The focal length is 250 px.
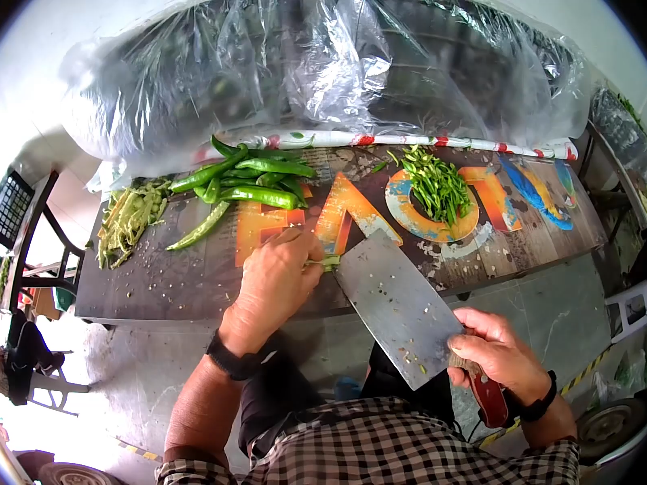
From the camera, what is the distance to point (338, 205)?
1.139 feet

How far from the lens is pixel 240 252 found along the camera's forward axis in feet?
1.057

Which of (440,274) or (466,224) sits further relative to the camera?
(466,224)

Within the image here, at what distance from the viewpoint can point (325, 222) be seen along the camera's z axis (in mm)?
336

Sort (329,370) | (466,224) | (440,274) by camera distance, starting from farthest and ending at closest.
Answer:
(329,370) → (466,224) → (440,274)

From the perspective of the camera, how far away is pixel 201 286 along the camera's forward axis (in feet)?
0.992

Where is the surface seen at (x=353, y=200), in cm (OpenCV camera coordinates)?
(4.3, -6.1, 35.1)

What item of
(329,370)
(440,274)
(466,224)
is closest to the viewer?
(440,274)

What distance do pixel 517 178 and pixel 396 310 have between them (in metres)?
0.379

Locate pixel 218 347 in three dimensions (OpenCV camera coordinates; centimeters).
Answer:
(-9.9, 9.9, 20.3)

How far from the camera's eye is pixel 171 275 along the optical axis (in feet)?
1.024

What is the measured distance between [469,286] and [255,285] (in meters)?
0.265

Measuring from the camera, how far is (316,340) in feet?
3.094

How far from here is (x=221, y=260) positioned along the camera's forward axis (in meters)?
0.316

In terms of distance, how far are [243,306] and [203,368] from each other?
3.15 inches

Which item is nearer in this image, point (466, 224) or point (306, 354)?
point (466, 224)

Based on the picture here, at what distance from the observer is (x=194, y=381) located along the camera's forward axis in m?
0.200

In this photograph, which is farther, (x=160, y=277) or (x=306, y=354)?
(x=306, y=354)

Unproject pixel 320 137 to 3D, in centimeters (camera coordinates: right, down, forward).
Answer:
(-0.4, -17.4, 38.4)

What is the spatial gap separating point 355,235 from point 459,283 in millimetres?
153

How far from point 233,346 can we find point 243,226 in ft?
0.601

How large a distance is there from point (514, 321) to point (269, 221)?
1.255 metres

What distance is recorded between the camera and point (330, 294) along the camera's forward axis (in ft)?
0.950
